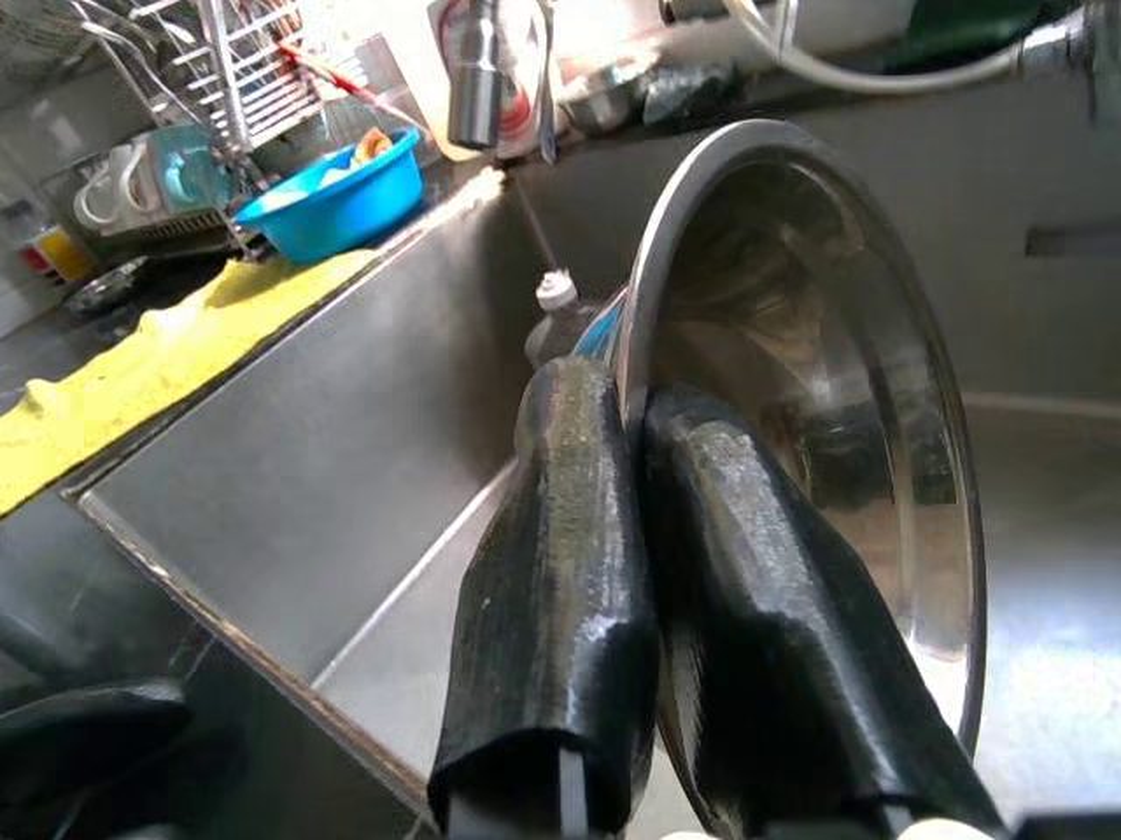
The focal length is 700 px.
**Question:** Determine the physical width of the small steel bowl @ (601, 100). I need it in centimeters. Round it. Just the number.
**Answer:** 7

